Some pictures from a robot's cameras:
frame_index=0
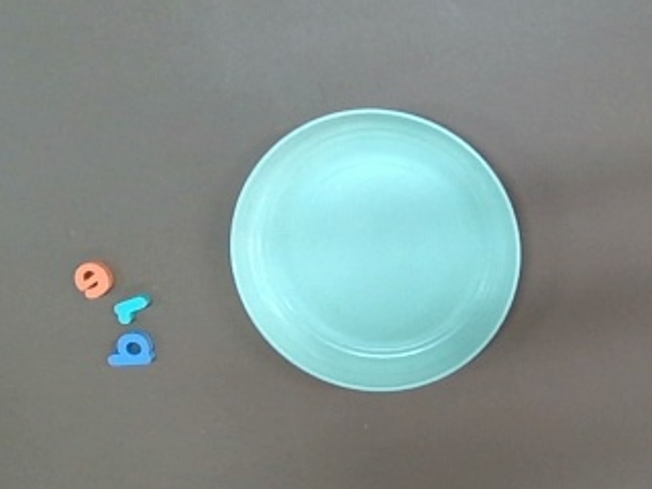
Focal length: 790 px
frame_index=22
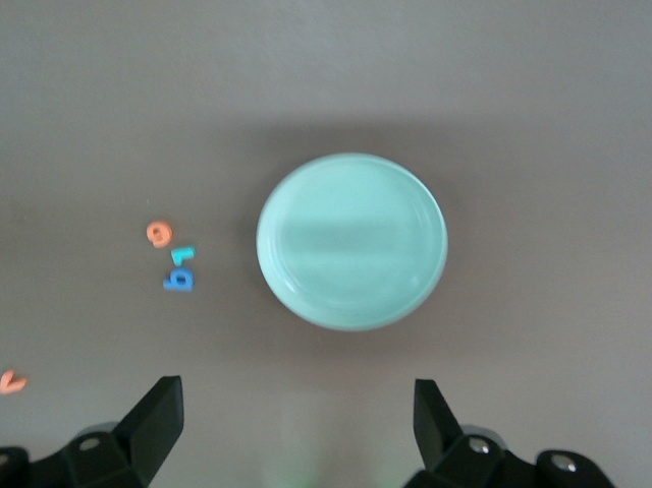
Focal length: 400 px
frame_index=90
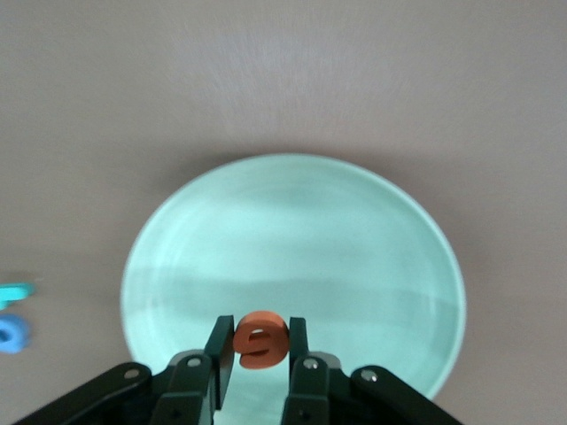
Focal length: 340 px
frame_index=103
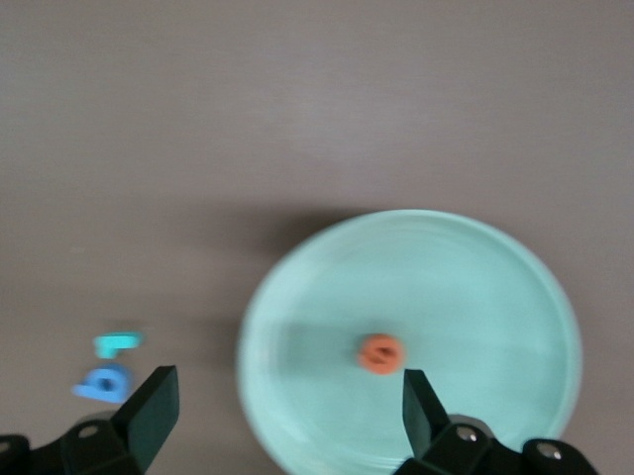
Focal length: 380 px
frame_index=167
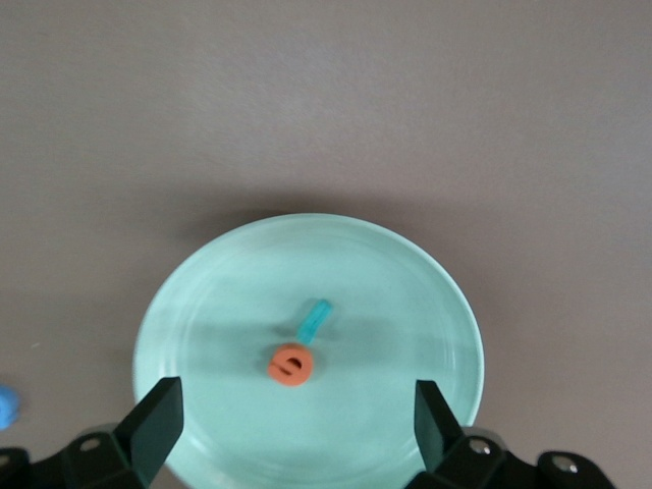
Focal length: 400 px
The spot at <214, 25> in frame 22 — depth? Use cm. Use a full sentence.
The spot at <214, 25> in frame 22 lies at roughly 35.9 centimeters from the camera.

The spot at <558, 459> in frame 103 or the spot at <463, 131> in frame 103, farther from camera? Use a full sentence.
Between the spot at <558, 459> in frame 103 and the spot at <463, 131> in frame 103, the one lying at greater depth is the spot at <463, 131> in frame 103.

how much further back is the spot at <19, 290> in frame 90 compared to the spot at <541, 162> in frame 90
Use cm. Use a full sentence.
The distance from the camera to the spot at <19, 290> in frame 90 minus the distance to the spot at <541, 162> in frame 90 comes out to 3.1 centimeters.

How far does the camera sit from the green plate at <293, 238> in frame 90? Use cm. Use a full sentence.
The camera sees the green plate at <293, 238> in frame 90 at a depth of 20.5 centimeters.

